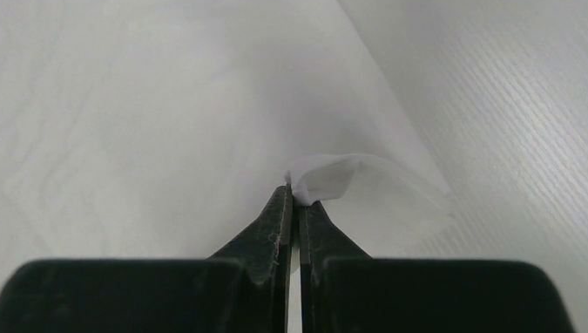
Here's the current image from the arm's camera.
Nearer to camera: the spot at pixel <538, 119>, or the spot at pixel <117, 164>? spot at pixel <538, 119>
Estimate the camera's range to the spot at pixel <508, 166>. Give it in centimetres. 20.3
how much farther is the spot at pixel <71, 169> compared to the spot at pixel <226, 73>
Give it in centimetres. 5.0
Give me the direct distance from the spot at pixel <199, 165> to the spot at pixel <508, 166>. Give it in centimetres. 19.1
